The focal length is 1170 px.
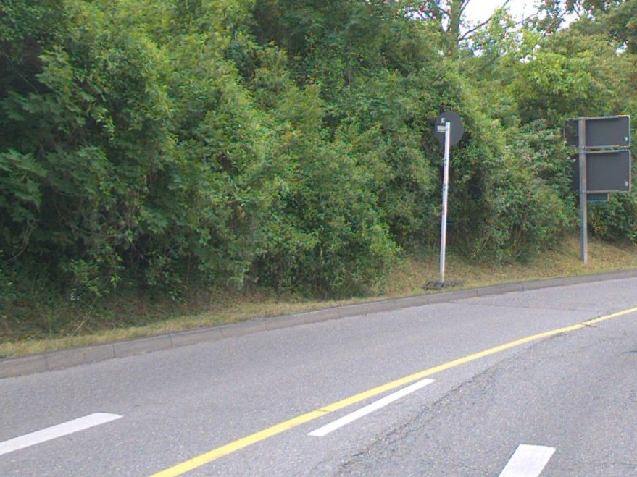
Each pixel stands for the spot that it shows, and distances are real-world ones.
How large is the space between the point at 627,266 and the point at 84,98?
18.0 meters

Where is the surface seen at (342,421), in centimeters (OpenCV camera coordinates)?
(18, 128, 865)

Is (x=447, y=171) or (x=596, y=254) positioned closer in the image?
(x=447, y=171)

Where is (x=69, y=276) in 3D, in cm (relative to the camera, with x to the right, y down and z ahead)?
(-295, 43, 1447)

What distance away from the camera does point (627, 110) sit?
110 ft

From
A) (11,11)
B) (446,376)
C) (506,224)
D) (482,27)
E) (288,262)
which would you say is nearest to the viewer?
(446,376)

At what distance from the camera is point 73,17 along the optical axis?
12115 mm

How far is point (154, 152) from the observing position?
1357cm

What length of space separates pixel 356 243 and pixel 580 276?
7329 mm

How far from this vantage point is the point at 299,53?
73.8 feet

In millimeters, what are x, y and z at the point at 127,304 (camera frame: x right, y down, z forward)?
(-2361, 776, 14998)

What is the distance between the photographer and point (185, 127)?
16.3 metres

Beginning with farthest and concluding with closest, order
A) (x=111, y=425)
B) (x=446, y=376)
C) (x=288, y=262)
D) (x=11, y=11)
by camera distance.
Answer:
1. (x=288, y=262)
2. (x=11, y=11)
3. (x=446, y=376)
4. (x=111, y=425)

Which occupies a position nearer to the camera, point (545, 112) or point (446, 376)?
point (446, 376)

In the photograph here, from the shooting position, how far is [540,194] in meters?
26.3

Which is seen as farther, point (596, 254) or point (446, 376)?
point (596, 254)

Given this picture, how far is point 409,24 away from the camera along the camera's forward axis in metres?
22.2

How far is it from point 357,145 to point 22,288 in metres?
7.43

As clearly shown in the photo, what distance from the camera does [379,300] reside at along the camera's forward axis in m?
17.7

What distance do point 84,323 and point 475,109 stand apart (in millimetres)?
11719

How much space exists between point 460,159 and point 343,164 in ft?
17.9

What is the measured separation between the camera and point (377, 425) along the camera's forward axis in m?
8.41

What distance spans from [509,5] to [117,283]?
75.4 feet
